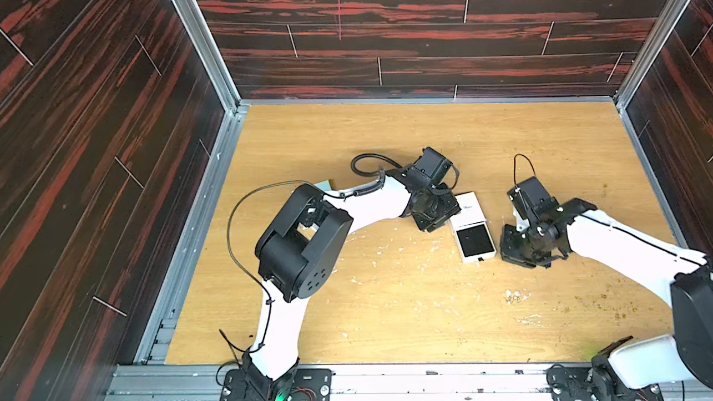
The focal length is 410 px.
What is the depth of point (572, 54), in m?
1.115
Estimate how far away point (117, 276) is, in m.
0.787
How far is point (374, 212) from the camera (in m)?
0.628
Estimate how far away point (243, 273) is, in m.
0.536
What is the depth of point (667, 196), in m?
1.068
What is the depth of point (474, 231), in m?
0.939
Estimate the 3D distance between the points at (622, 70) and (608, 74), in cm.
3.8
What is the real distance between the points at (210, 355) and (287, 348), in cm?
27.4
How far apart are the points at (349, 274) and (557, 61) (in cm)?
78.8
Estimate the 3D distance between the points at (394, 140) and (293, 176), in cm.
28.7
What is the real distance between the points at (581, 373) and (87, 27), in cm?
109.0
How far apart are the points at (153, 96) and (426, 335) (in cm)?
76.8
